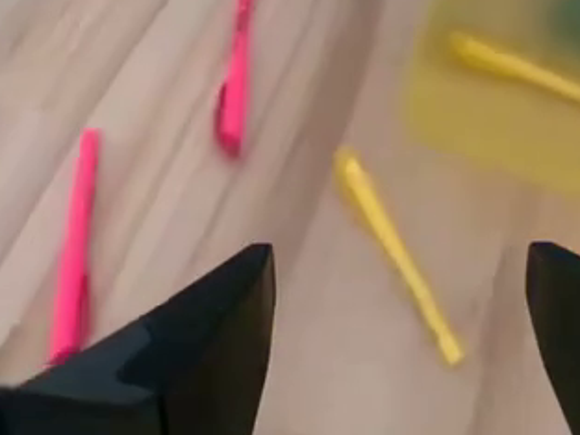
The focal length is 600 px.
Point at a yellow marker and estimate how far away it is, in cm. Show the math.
Pixel: (353, 176)
Edges: (338, 152), (460, 359)
Span in the image = √((460 - 338)² + (359 - 152)²) = 240 px
Real span ≈ 13.4 cm
Depth = focal length × real span / span in the image = 600 × 13.4 / 240 = 33.5 cm
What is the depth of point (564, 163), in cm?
34.1
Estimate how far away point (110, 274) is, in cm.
31.2
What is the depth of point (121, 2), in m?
0.39
